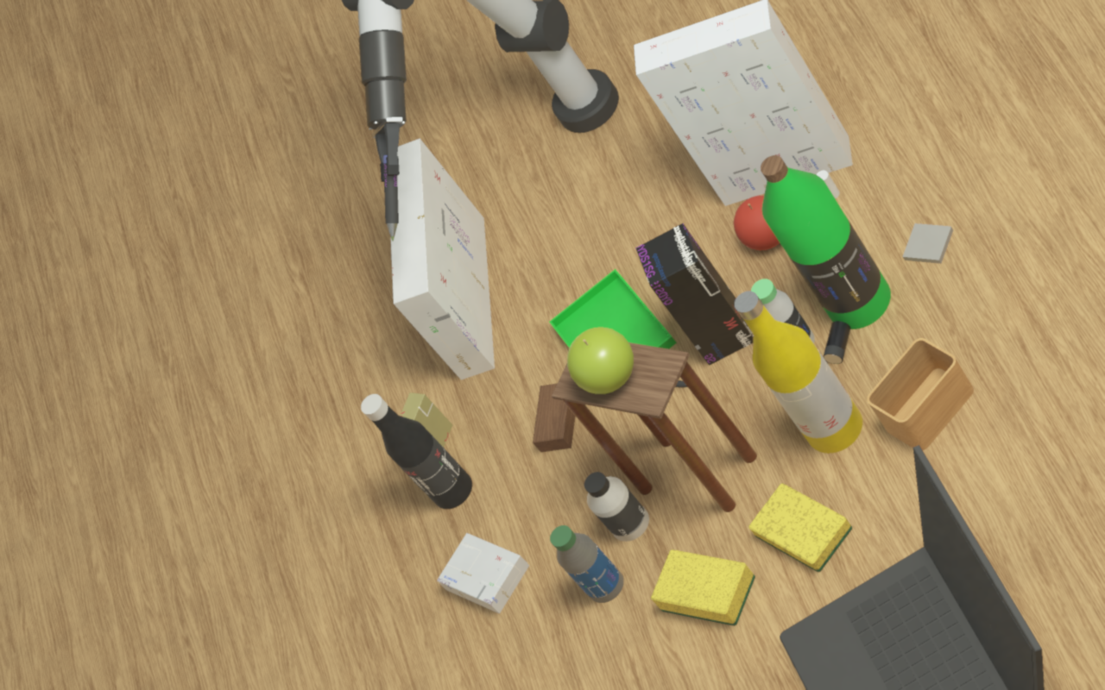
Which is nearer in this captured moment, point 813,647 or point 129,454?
point 813,647

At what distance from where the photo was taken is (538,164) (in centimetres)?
385.1

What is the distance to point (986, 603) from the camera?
9.839 feet

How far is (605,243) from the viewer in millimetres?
3712

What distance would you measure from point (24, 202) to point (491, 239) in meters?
0.921

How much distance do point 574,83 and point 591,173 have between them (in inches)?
5.17

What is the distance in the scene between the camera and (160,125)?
426.6 cm

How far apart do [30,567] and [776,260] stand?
1.186 m

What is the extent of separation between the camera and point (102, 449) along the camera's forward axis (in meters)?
3.930

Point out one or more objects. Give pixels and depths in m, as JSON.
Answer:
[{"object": "sponge", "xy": [800, 527], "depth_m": 3.285}, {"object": "block", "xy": [552, 422], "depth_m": 3.544}]

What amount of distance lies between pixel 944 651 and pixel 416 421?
785 mm

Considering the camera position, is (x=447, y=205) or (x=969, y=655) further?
(x=447, y=205)

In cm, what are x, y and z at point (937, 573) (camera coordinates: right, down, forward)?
(46.1, 27.3, 318.2)

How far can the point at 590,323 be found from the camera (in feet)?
11.947

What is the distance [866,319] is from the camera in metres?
3.427

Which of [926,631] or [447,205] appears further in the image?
[447,205]

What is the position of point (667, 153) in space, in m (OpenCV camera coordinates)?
(0.163, -0.271, 3.752)

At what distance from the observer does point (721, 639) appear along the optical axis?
3280mm
